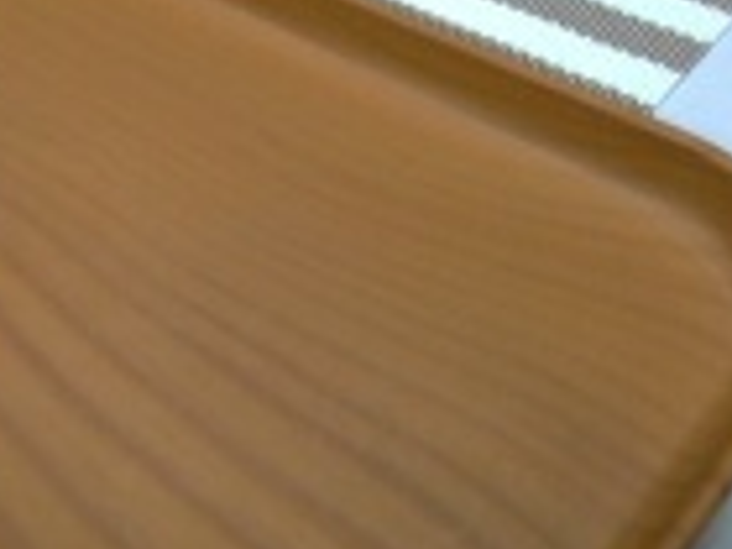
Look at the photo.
point (452, 426) or point (196, 185) in front: Point (452, 426)
spatial distance point (159, 284) to point (452, 426): 0.05 meters
line length point (70, 379) to point (650, 332): 0.09 meters
farther object (point (373, 13) | point (159, 284)): Point (373, 13)
direct distance point (373, 13)–point (196, 185): 0.05 meters
point (650, 332) distance to camera: 0.19 meters
estimated depth of point (525, 379): 0.18 meters
camera-to-point (70, 379) distance: 0.18 meters
